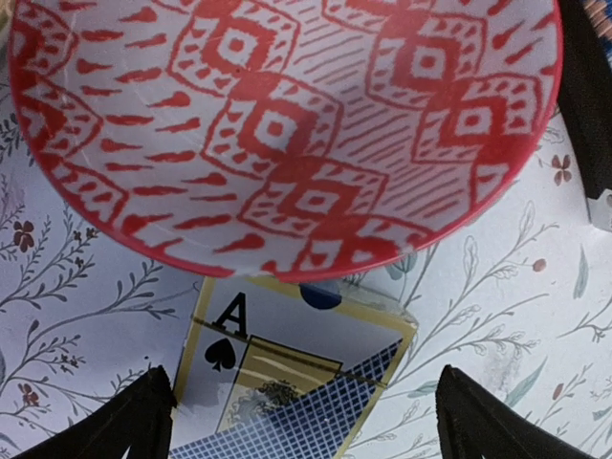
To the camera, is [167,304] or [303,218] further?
[167,304]

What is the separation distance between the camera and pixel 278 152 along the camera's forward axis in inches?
3.39

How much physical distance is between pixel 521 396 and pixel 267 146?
0.539 ft

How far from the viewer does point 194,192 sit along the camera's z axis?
0.225 feet

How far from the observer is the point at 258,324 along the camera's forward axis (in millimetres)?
90

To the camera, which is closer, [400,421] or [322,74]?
[322,74]

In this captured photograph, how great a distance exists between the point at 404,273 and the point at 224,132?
7.5 cm

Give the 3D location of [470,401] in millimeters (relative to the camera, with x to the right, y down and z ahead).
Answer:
(44, 47, 70)

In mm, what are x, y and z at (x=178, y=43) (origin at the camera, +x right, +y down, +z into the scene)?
(-37, -54, 82)

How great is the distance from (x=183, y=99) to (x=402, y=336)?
0.096m

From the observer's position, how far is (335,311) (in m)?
0.091

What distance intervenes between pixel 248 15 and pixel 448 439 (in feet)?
0.475

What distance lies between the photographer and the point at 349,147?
8.4cm

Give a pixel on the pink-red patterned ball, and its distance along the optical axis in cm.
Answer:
(287, 123), 8.9 cm

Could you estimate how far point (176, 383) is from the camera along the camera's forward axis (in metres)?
0.092

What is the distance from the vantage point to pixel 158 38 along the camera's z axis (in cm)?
7.9

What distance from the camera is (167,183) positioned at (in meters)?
0.066

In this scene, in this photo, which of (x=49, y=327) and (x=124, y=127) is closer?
(x=124, y=127)
